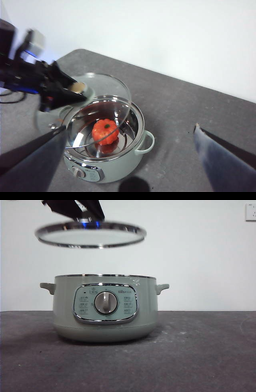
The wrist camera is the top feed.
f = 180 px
- How far forward is the pumpkin at pixel <105, 131>, measured from the fingertips along where the gripper points? [meters]
- It's 0.346 m.
- What left/right and up/down correction puts the pumpkin at pixel <105, 131> dead ahead of the jaws? [meters]
- Translate 0.075 m to the left and 0.221 m down.
